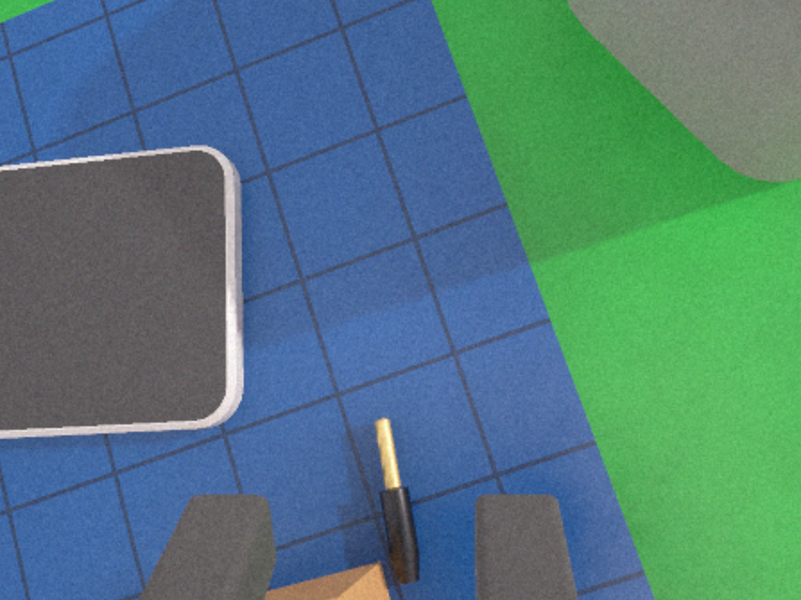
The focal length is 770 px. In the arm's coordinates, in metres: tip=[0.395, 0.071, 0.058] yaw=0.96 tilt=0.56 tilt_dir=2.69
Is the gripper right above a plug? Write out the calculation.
Plug: at (396, 511)
Where the gripper would land: (455, 477)
Error right in the picture ≈ -0.014 m
Error up in the picture ≈ -0.008 m
Picture right, in the arm's axes = (cos(yaw), sin(yaw)) = (cos(0.96), sin(0.96)) = (0.574, 0.819)
Picture up, in the arm's axes = (-sin(yaw), cos(yaw)) = (-0.819, 0.574)
Move = error right · picture right + error up · picture up = -0.014 · (0.574, 0.819) + (-0.008) · (-0.819, 0.574) = (-0.001, -0.016) m
Target = tip + move = (0.395, 0.071) + (-0.001, -0.016) = (0.394, 0.055) m
Distance to move = √((-0.001)² + (-0.016)²) = 0.016 m
Lined up (within 0.02 m)? 0.016 < 0.02, so yes
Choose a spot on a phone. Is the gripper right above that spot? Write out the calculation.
Phone: at (45, 300)
Where the gripper would land: (455, 477)
Error right in the picture ≈ -0.112 m
Error up in the picture ≈ 0.048 m
Picture right, in the arm's axes = (cos(yaw), sin(yaw)) = (cos(0.96), sin(0.96)) = (0.574, 0.819)
Picture up, in the arm's axes = (-sin(yaw), cos(yaw)) = (-0.819, 0.574)
Move = error right · picture right + error up · picture up = -0.112 · (0.574, 0.819) + 0.048 · (-0.819, 0.574) = (-0.104, -0.064) m
Target = tip + move = (0.395, 0.071) + (-0.104, -0.064) = (0.291, 0.007) m
Distance to move = √((-0.104)² + (-0.064)²) = 0.122 m
Lined up (within 0.02 m)? 0.122 ≥ 0.02, so no
